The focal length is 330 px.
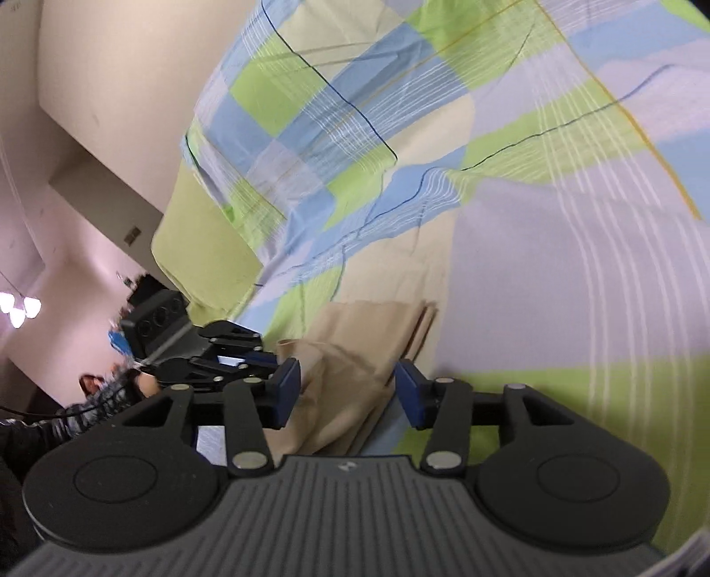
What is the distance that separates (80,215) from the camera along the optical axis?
2.307m

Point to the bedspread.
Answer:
(532,222)

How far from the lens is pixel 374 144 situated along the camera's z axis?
503mm

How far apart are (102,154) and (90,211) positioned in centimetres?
137.8

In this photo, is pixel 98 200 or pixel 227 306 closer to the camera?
pixel 227 306

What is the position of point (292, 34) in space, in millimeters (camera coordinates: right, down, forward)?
(-96, -414, 406)

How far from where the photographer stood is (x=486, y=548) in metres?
0.033

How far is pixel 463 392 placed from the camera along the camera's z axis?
9.0 cm

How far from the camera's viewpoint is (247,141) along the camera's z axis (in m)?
0.602

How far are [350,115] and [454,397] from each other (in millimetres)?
508

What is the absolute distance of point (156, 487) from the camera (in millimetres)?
42

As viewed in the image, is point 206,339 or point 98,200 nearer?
point 206,339

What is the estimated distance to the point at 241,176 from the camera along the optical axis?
0.678m

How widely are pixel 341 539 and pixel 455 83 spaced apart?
49.5 centimetres

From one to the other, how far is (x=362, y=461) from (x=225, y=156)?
0.746 metres

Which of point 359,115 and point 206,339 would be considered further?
point 359,115

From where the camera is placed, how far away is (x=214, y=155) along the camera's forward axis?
668mm

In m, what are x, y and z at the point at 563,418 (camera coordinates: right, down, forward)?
(0.054, 0.032, 0.067)
